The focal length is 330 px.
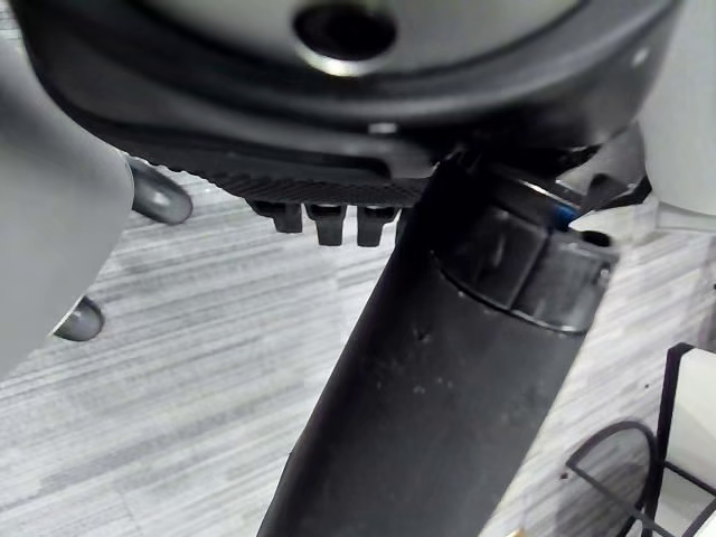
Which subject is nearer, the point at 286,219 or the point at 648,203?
the point at 286,219

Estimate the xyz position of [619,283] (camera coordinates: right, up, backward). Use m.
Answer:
(0.758, 0.008, -1.045)

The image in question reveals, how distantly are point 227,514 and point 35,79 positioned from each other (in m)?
0.869

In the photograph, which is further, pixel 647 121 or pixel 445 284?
pixel 647 121

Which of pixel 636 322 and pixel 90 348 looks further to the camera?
pixel 636 322

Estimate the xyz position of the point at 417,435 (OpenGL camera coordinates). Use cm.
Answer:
(0.8, -2.7, -6.0)

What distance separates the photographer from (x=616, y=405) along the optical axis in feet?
4.090

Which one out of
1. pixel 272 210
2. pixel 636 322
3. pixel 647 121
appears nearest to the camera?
pixel 272 210

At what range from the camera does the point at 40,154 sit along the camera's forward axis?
0.445 feet

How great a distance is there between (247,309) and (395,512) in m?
0.616

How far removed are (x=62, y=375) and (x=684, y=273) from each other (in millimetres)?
1706

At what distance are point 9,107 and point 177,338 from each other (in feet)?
1.785

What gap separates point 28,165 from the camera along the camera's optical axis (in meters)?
0.131

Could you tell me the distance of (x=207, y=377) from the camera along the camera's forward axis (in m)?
0.636

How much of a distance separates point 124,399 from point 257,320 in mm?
258

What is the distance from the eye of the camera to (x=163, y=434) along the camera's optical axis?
633 mm

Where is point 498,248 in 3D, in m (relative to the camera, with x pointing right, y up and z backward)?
(0.021, 0.006, -0.057)

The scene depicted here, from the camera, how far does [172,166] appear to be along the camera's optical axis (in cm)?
6.4

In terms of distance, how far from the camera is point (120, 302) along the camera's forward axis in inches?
21.55

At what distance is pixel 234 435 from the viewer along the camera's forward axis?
693 mm

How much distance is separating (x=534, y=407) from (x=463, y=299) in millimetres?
23

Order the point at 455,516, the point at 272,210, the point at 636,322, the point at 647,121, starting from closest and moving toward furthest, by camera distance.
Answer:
the point at 455,516 → the point at 272,210 → the point at 647,121 → the point at 636,322

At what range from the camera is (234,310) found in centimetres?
62.0
